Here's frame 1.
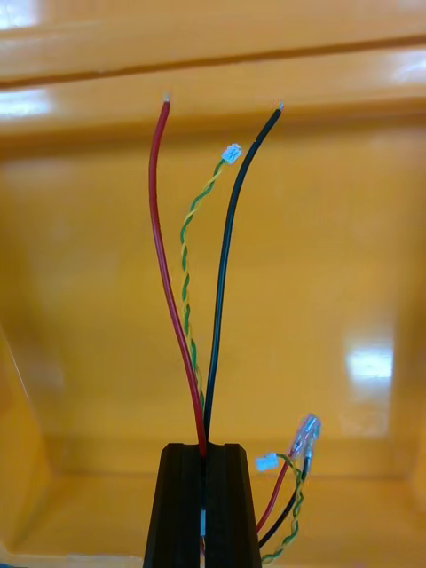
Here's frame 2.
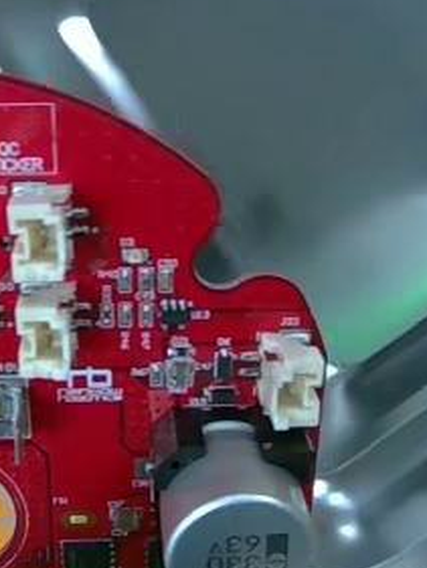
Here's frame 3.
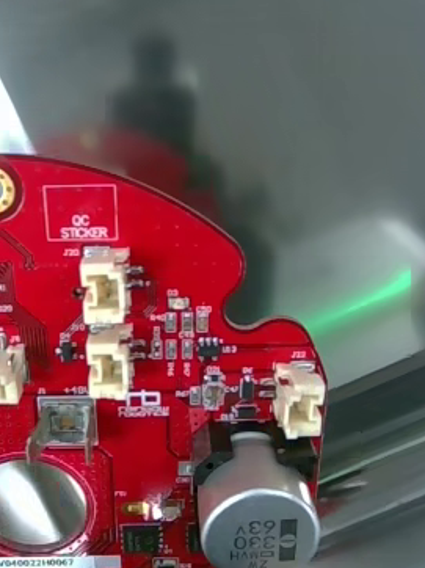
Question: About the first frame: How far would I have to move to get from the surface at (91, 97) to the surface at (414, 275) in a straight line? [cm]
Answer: 20.0 cm.

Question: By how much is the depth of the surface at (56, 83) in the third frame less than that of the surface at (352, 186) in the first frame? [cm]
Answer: 5.0 cm.

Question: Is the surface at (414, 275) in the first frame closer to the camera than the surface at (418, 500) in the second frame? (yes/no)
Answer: Yes.

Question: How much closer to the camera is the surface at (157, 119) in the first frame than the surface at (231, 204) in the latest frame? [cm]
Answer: 2.7 cm.

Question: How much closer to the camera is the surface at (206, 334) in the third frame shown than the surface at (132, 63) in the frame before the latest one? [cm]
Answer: 13.9 cm.

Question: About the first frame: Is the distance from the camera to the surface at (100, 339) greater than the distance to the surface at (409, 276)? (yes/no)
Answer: Yes.

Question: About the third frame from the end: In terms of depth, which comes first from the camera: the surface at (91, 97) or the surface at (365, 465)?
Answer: The surface at (91, 97).

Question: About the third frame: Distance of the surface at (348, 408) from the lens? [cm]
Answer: 17.3 cm.

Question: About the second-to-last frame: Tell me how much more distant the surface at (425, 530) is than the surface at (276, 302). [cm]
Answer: 14.8 cm.

